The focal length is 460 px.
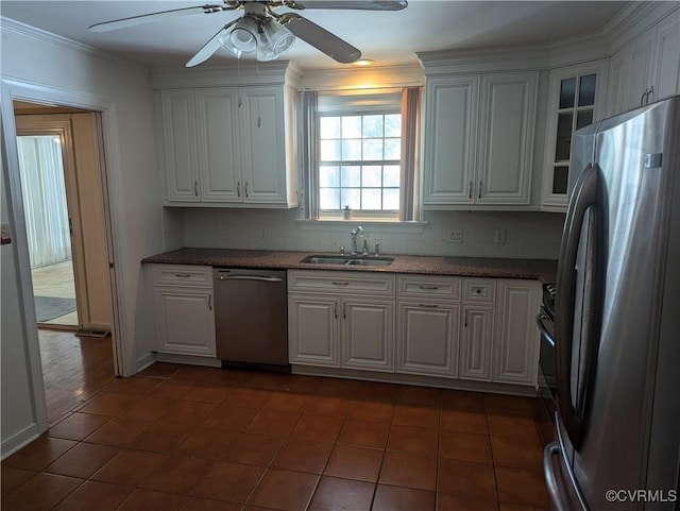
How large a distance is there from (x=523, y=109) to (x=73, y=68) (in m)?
3.07

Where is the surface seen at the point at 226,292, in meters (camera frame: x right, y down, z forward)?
(-0.89, 0.29, 3.60)

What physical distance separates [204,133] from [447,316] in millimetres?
2427

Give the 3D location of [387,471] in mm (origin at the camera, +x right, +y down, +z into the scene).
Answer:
(253, 1154, 2436)

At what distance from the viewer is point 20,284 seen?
8.57 feet

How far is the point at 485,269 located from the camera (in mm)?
3250

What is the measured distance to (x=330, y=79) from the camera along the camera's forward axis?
3809 millimetres

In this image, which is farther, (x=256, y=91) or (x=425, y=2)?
(x=256, y=91)

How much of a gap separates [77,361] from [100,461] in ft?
5.45

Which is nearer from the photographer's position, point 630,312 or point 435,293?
point 630,312

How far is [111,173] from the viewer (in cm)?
336

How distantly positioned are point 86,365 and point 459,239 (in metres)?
3.27

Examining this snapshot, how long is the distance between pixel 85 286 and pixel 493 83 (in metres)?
4.15

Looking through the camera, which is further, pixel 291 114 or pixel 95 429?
pixel 291 114

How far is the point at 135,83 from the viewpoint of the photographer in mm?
3576

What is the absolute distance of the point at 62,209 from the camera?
7.20m

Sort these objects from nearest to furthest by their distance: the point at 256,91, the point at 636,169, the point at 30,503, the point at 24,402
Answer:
the point at 636,169, the point at 30,503, the point at 24,402, the point at 256,91

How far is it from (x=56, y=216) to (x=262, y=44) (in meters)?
6.82

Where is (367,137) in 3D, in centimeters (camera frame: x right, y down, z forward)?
(23, -102, 393)

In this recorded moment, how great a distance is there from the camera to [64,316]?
501cm

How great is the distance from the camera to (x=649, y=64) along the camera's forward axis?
7.37 ft

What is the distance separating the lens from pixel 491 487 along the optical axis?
2.31 m

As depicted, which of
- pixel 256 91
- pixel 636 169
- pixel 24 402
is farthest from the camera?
pixel 256 91
